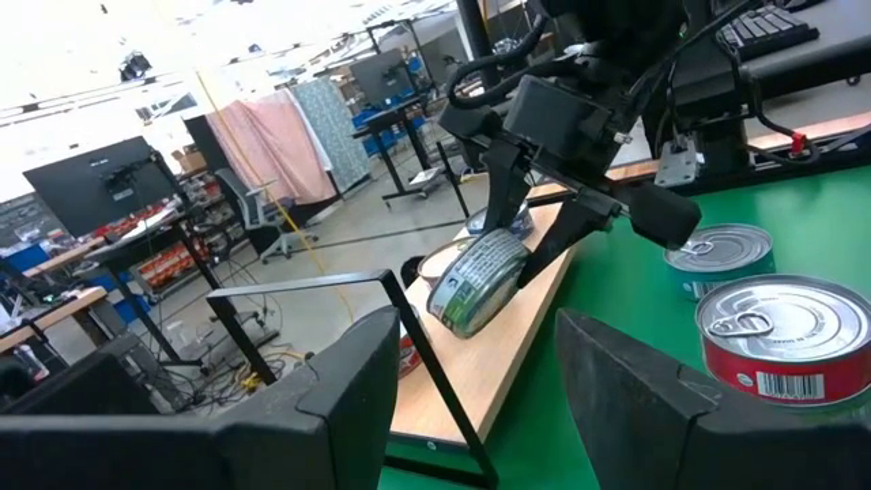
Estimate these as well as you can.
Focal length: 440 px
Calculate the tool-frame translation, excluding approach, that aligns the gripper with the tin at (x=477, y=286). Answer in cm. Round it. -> Right: 1 centimeter / down: 7 centimeters
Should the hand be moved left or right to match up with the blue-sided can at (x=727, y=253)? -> Right
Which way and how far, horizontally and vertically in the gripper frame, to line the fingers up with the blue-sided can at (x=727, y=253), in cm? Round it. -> Right: 24 centimeters / down: 8 centimeters
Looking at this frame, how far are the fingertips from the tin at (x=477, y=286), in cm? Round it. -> 18 centimeters
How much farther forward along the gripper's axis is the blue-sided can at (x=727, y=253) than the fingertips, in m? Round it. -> 0.26 meters
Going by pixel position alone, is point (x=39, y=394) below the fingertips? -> Yes
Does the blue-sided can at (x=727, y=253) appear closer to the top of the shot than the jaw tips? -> Yes
